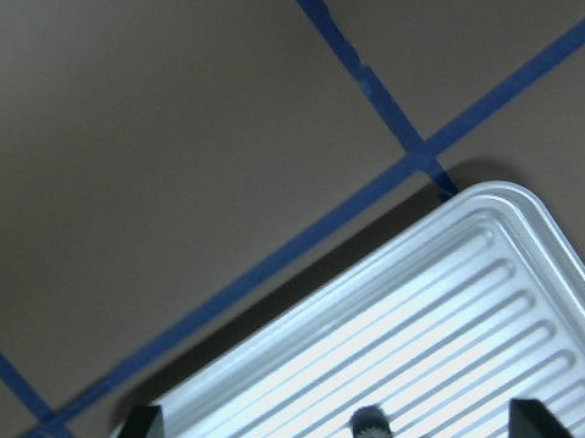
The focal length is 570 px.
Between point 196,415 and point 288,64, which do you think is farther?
point 196,415

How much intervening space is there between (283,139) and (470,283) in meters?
0.120

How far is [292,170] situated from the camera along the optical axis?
0.283 metres

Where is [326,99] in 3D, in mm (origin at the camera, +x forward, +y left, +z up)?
(276, -17, 58)

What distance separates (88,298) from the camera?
0.297 metres

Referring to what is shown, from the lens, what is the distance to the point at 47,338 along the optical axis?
301 mm

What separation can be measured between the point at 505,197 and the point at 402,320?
0.081m

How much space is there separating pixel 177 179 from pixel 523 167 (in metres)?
0.172

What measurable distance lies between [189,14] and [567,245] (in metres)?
0.215

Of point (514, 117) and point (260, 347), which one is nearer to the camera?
point (514, 117)

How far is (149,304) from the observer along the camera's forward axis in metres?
0.297

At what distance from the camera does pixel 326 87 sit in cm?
27.5

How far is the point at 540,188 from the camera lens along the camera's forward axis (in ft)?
0.930

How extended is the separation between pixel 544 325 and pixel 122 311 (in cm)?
21.9

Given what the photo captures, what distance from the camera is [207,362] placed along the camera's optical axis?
0.997 feet

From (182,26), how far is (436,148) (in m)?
0.137

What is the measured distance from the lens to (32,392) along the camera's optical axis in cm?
30.8

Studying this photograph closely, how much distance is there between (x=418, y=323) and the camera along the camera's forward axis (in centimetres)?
29.6

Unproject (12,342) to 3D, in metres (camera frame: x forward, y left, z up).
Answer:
(0.302, 0.149, -0.066)

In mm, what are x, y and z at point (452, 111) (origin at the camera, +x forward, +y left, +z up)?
(277, -78, 52)

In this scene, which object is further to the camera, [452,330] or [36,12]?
[452,330]
